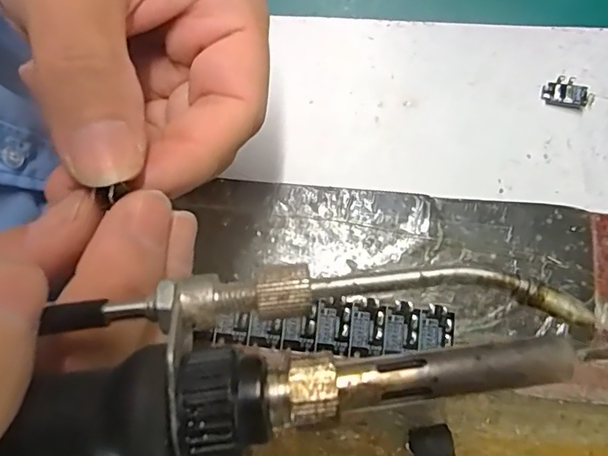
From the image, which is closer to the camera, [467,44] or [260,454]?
[260,454]

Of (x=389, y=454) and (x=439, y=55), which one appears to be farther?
(x=439, y=55)

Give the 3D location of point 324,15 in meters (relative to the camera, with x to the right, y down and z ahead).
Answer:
(0.010, -0.105, 0.243)

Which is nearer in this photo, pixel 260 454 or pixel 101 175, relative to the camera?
pixel 101 175

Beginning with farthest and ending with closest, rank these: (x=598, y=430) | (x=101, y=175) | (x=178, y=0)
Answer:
1. (x=598, y=430)
2. (x=178, y=0)
3. (x=101, y=175)

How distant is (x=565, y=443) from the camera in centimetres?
19.8

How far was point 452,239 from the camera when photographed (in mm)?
209

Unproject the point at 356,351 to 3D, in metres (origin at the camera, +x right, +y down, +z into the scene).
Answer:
(0.017, 0.039, 0.163)

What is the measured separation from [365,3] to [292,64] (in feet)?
0.158

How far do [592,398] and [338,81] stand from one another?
0.164m

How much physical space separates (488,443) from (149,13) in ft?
0.638

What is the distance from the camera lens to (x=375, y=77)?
0.779 ft

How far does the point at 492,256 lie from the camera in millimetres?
208

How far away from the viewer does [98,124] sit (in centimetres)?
11.8

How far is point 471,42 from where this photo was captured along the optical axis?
237 mm

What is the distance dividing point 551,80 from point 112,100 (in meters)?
0.201

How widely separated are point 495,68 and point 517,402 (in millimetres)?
149

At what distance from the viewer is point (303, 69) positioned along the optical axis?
0.242m

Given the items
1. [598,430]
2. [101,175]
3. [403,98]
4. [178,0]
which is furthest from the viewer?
[403,98]

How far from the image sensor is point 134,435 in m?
0.083

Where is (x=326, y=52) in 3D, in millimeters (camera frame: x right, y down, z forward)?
(11, -86, 241)

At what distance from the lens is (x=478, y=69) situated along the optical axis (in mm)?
234

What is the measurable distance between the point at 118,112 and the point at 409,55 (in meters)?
0.163
